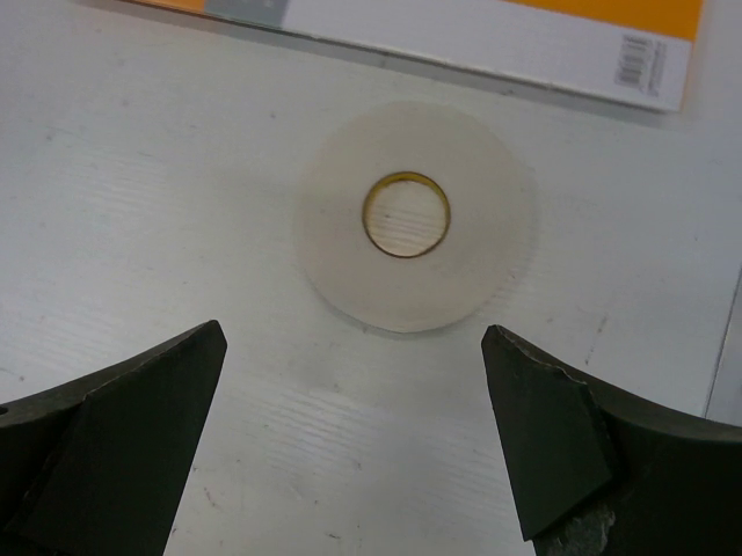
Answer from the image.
The flat white tape roll appears at a camera distance of 22 centimeters.
The distance between the lens and the orange notebook is 21 centimeters.
Width-wise, the flat white tape roll comes in at 11 centimeters.
